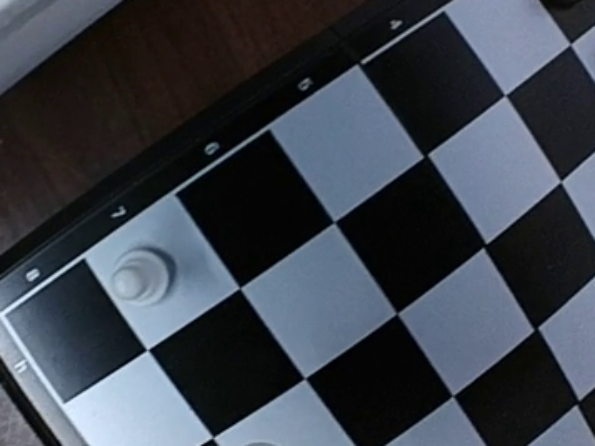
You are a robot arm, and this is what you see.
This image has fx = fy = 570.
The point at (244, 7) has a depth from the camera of 17 centimetres.
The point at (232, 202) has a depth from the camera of 15 centimetres.
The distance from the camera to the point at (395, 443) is 16 centimetres.
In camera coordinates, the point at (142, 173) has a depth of 15 centimetres.
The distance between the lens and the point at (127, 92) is 17 centimetres.
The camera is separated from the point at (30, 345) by 15 centimetres.
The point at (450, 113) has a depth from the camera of 16 centimetres.
